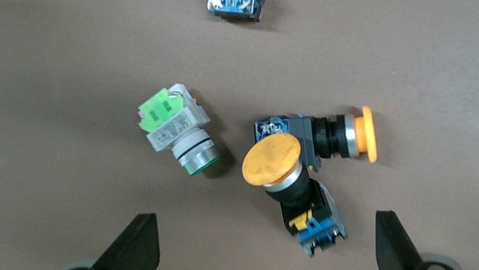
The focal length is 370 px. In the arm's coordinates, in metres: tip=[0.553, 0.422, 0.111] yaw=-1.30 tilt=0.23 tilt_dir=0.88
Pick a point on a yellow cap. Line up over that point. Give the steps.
Yellow cap: pixel (272, 159)
Going straight down, the gripper lands at: (284, 193)
Error right in the picture ≈ -0.007 m
Error up in the picture ≈ 0.020 m
Picture right, in the arm's axes = (cos(yaw), sin(yaw)) = (cos(-1.30), sin(-1.30)) = (0.267, -0.964)
Picture up, in the arm's axes = (-sin(yaw), cos(yaw)) = (0.964, 0.267)
Move = error right × picture right + error up × picture up = -0.007 × (0.267, -0.964) + 0.020 × (0.964, 0.267) = (0.017, 0.012) m
Goal = tip + move = (0.553, 0.422) + (0.017, 0.012) = (0.570, 0.434) m
Distance to move = √(0.017² + 0.012²) = 0.021 m
Lined up to begin with (within 0.02 m)? 0.021 ≥ 0.02, so no
